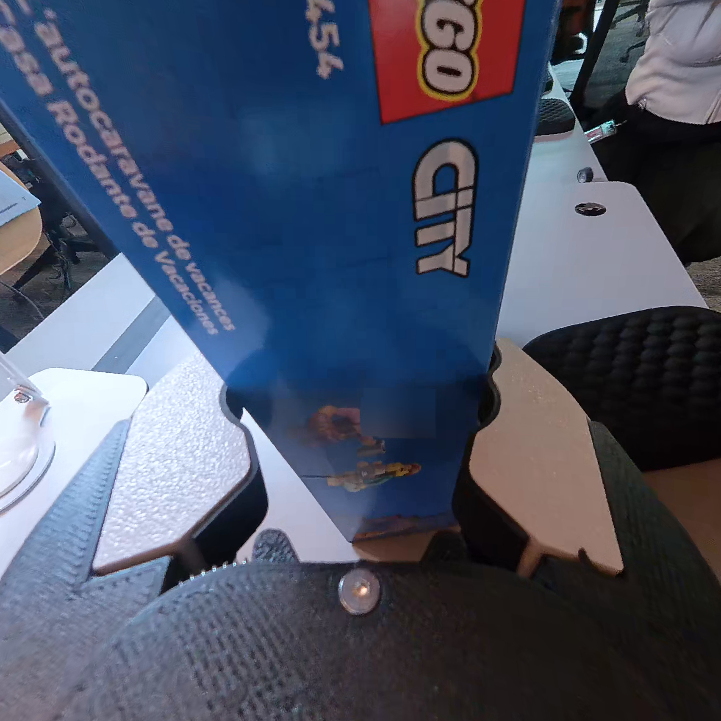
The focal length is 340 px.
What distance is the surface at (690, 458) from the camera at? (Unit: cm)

22.4 cm

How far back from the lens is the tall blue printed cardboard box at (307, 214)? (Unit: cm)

6.1 cm

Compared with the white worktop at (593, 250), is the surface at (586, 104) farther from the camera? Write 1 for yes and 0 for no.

1

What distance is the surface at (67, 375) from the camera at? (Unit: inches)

14.8 in

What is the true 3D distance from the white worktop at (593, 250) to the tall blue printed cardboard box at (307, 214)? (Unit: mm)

433 mm

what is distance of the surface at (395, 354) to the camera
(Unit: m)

0.090 m

